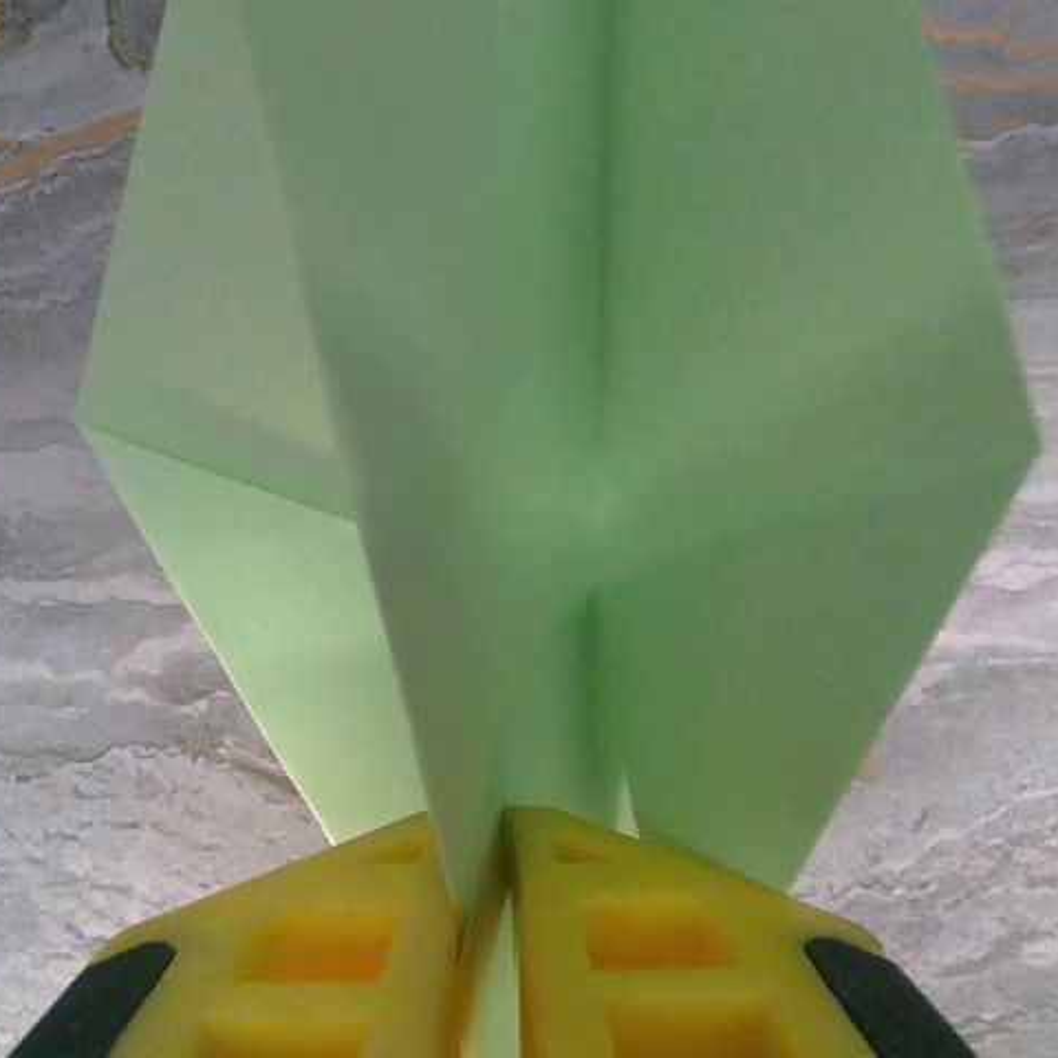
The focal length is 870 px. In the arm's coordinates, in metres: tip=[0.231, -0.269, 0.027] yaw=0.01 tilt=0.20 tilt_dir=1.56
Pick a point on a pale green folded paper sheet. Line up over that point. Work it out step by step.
Pale green folded paper sheet: at (640, 441)
Spot straight below the gripper: (485, 791)
Gap right in the picture ≈ 0.016 m
Gap up in the picture ≈ 0.043 m
Picture right, in the arm's axes = (cos(yaw), sin(yaw)) = (cos(0.01), sin(0.01)) = (1.000, 0.010)
Picture up, in the arm's axes = (-sin(yaw), cos(yaw)) = (-0.010, 1.000)
Move = gap right * picture right + gap up * picture up = 0.016 * (1.000, 0.010) + 0.043 * (-0.010, 1.000) = (0.016, 0.043) m
New position = tip + move = (0.231, -0.269) + (0.016, 0.043) = (0.247, -0.226) m
Length of the move = sqrt(0.016^2 + 0.043^2) = 0.046 m
Already lined up (within 0.02 m)? 0.046 >= 0.02, so no
